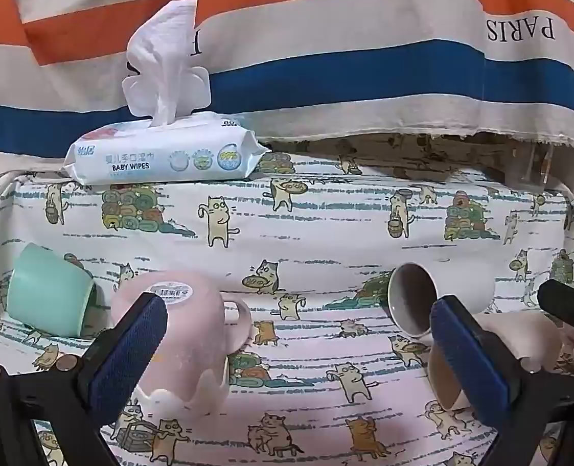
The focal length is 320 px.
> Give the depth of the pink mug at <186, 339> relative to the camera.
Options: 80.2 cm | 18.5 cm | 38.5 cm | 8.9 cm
18.5 cm
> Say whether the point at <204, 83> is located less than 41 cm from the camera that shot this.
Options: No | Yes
Yes
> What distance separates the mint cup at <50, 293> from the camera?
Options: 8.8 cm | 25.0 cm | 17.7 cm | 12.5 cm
25.0 cm
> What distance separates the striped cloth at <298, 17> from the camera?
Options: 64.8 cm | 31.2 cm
31.2 cm
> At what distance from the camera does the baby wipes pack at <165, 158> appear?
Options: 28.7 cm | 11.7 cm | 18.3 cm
28.7 cm
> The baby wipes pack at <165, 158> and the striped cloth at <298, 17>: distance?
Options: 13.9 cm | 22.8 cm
22.8 cm
